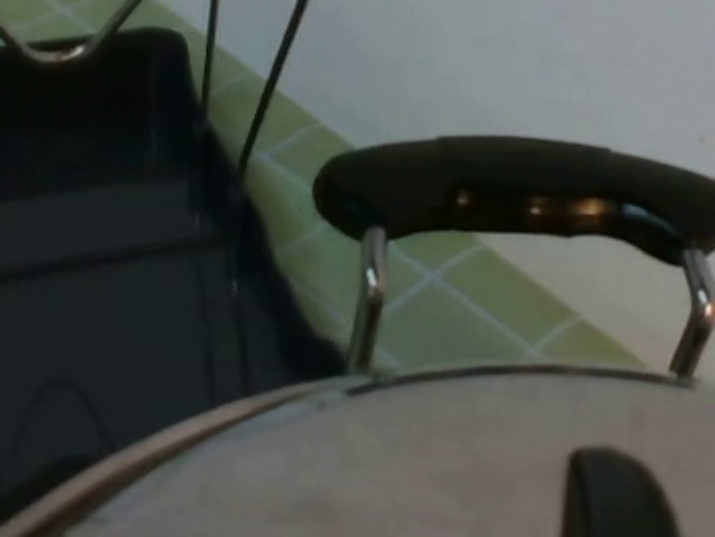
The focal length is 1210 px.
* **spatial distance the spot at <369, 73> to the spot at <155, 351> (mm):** 140
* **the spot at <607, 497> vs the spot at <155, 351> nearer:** spot at <607, 497>
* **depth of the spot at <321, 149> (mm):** 511
